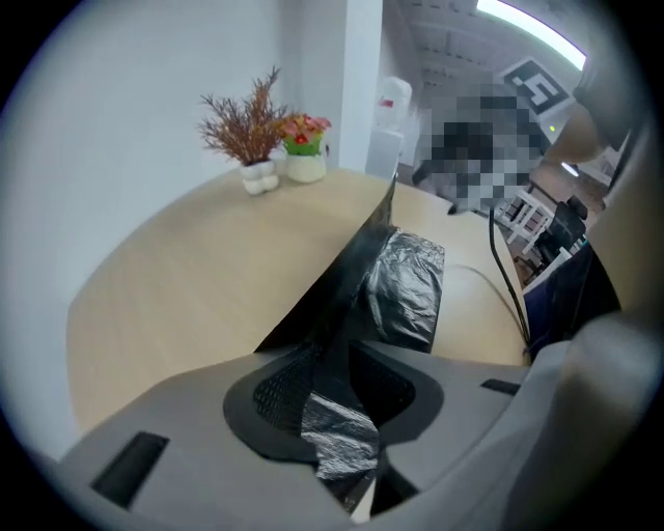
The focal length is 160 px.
### depth of the point at (407, 307)
About 19.5 cm from the camera.

### Work out how far the point at (445, 277) is from the camera's viewpoint.
About 23.3 cm from the camera.

### How much more distant than the point at (239, 332) is the point at (225, 202)?
Depth difference is 18.9 cm.

### Camera-to-point at (355, 308) range?
Somewhere near 19.4 cm.

### Compare the depth of the point at (422, 343) and the point at (467, 300); which is closer to the camera?
The point at (422, 343) is nearer.

### What's the as-the-crow-flies distance from the point at (225, 202) to the point at (445, 277)?
Just about 53.1 cm.

